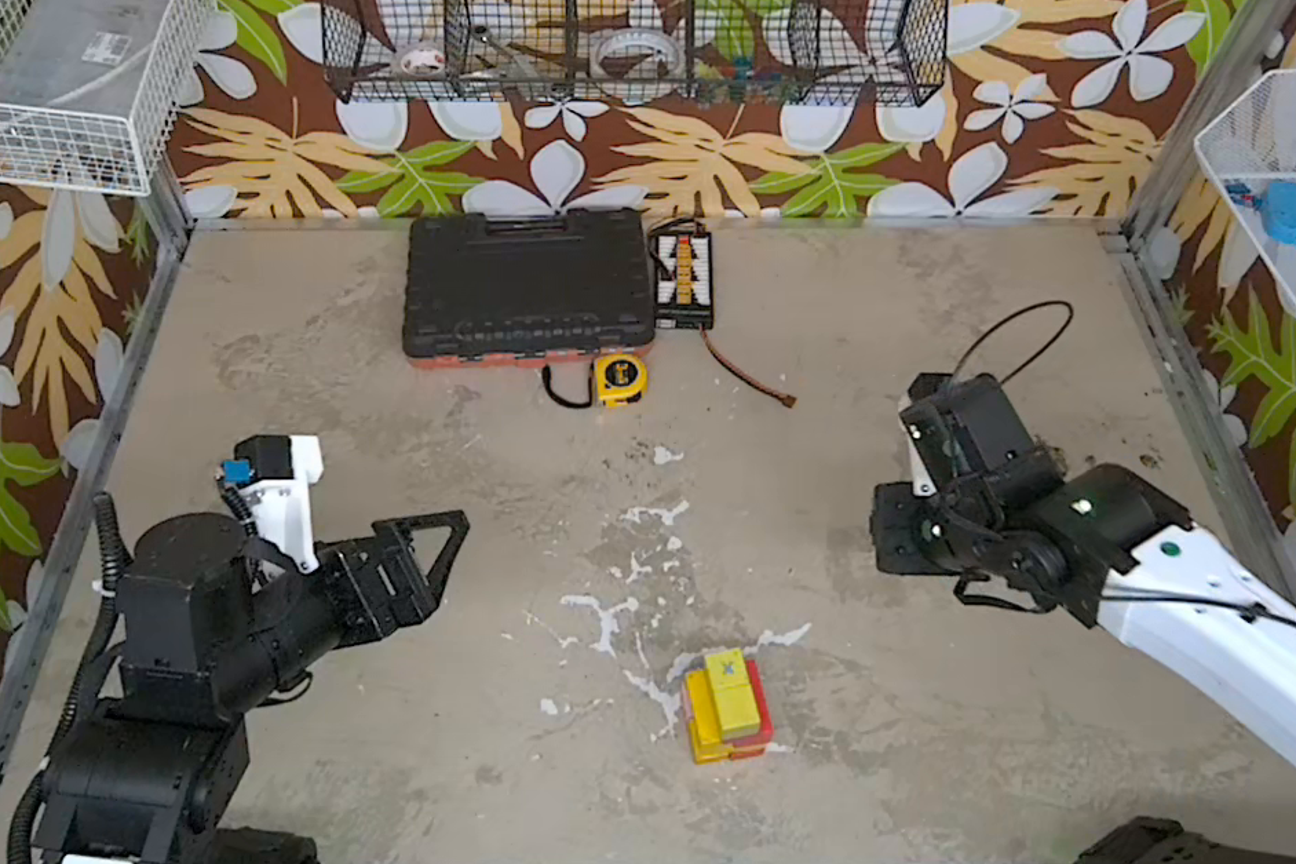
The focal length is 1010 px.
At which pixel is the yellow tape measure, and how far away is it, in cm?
(621, 376), 105.7 cm
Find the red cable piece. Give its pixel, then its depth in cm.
(732, 371), 109.0 cm
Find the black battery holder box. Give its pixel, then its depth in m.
(683, 261), 1.165 m
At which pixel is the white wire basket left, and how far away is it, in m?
(75, 44), 0.879 m
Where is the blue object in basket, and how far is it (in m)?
(1295, 214), 0.870 m
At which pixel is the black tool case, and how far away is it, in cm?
(530, 284), 113.3 cm
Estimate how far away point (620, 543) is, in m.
0.96
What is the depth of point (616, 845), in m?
0.81
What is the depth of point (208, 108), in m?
1.13
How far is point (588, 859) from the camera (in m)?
0.80
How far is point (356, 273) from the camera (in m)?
1.18
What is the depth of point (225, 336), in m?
1.13
